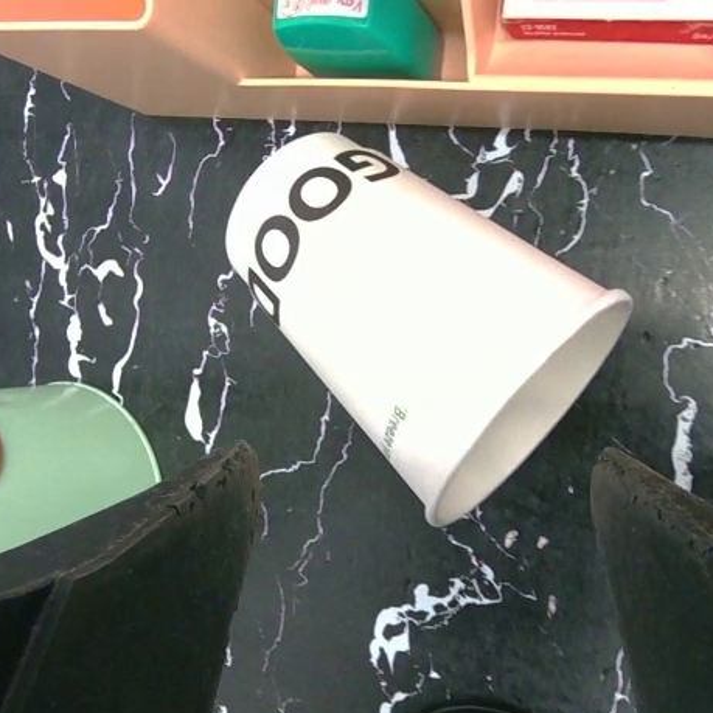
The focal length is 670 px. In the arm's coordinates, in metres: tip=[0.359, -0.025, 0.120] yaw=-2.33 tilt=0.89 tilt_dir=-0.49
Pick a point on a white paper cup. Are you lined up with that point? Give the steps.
White paper cup: at (452, 333)
Where the gripper would land, going straight down: (449, 447)
Offset right in the image ≈ 0.000 m
Offset up in the image ≈ 0.029 m
Image right, in the arm's axes = (cos(yaw), sin(yaw)) = (cos(-2.33), sin(-2.33)) = (-0.688, -0.725)
Image up, in the arm's axes = (-sin(yaw), cos(yaw)) = (0.725, -0.688)
Move = offset right · image right + offset up · image up = 0.000 · (-0.688, -0.725) + 0.029 · (0.725, -0.688) = (0.021, -0.020) m
New position = tip + move = (0.359, -0.025) + (0.021, -0.020) = (0.380, -0.045) m
Length of the move = √(0.021² + (-0.020)²) = 0.029 m
Lined up (within 0.02 m)? 0.029 ≥ 0.02, so no
